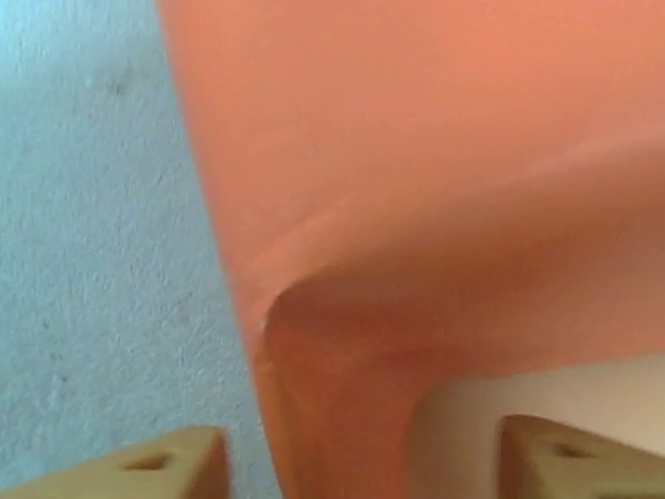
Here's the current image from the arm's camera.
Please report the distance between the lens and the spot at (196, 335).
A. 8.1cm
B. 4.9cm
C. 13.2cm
C
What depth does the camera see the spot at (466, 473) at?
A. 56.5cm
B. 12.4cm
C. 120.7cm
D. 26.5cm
B
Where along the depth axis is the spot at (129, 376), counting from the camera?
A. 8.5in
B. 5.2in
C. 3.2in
B
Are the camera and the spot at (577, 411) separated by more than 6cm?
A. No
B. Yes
B
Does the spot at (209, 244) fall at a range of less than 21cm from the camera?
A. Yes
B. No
A
